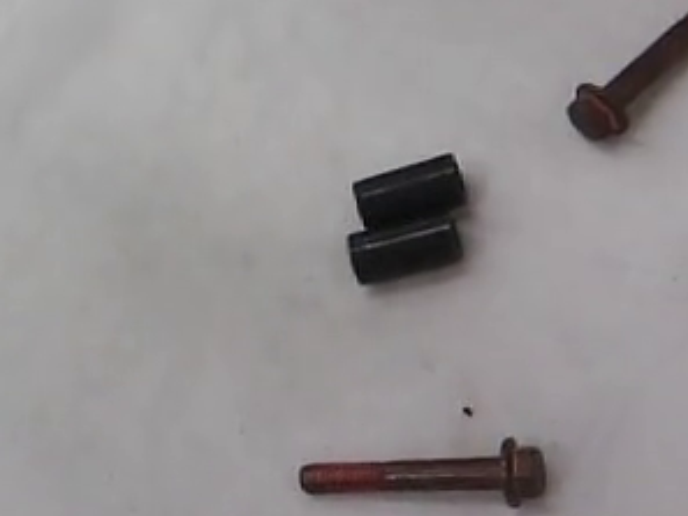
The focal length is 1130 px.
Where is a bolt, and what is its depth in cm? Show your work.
Location: (517, 470)
Opposite edges: (302, 472), (545, 472)
Apparent size = 545 - 302 = 243 px
Real size: about 7.5 cm
Distance = focal length * real size / apparent size = 1130 * 7.5 / 243 = 34.9 cm
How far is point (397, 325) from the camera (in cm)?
37.8
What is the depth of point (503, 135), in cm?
38.8
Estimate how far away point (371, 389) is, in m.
0.374
